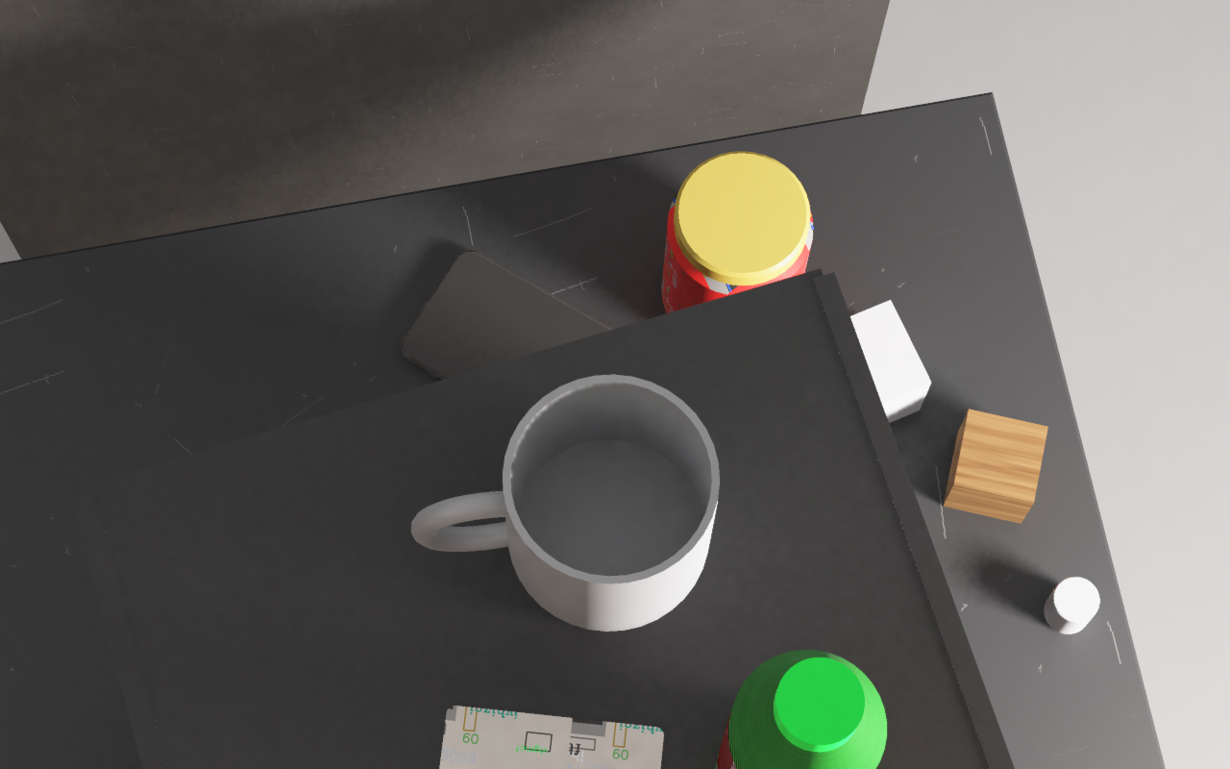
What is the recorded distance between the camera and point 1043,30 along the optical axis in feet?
8.13

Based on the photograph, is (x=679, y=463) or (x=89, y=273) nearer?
(x=679, y=463)

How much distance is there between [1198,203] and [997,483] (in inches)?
44.13

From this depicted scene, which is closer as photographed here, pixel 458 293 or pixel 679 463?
pixel 679 463

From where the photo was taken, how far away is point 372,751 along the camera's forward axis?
41.12 inches

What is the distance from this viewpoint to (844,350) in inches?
43.21

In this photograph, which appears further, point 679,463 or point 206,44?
point 206,44

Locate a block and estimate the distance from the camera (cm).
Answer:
[996, 466], 138.1 cm

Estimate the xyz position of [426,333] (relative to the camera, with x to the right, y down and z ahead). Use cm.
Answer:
(-10.2, -2.8, 143.4)

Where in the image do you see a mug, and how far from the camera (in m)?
(596, 503), 1.072 m

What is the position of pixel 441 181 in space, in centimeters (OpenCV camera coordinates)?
(-12.6, -14.7, 193.2)

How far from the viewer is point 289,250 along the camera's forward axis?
145.7 centimetres

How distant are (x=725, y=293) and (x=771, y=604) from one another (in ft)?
1.02

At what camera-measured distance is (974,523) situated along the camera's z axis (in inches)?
55.71

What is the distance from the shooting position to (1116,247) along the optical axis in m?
2.41

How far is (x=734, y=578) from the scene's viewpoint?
106.8 cm

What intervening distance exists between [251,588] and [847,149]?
1.776ft

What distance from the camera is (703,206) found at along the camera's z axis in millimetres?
1340

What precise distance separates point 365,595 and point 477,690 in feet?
0.19
